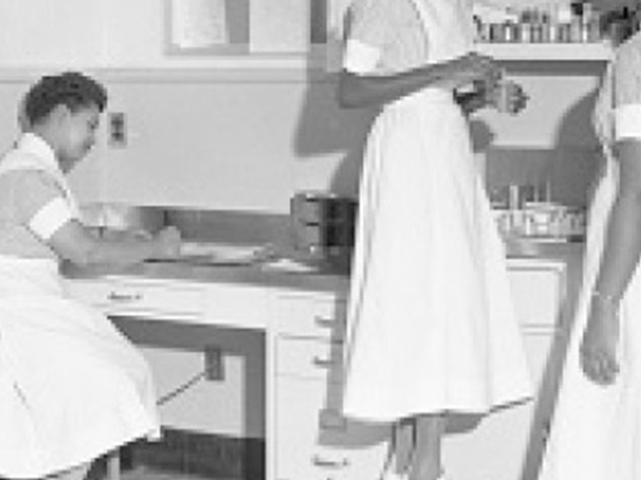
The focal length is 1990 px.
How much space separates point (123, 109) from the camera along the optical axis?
6148 millimetres

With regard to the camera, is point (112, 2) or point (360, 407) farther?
point (112, 2)

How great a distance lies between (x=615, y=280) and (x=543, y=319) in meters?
0.84

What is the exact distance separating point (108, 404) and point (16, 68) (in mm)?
1476

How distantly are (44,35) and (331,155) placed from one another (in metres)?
1.02

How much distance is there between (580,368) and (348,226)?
1.30m

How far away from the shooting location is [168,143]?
608cm

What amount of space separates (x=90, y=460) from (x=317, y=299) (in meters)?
0.71

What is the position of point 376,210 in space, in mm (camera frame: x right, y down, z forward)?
(129, -69, 4686)

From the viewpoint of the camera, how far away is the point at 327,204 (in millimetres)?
5393

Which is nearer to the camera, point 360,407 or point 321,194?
point 360,407

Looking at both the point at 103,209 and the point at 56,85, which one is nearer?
the point at 56,85

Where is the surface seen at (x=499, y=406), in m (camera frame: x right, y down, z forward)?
(0.42, 0.39, 4.79)

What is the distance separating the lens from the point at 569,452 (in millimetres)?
4233

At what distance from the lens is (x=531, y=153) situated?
540 cm

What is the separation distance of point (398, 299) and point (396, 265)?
8cm

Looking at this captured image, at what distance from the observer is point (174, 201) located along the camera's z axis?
6.10m

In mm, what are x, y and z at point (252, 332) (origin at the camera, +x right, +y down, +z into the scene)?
(-201, 274, 5890)

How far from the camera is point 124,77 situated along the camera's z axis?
6.12 m

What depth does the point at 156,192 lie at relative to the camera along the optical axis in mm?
6131

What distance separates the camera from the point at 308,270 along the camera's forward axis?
5194 millimetres
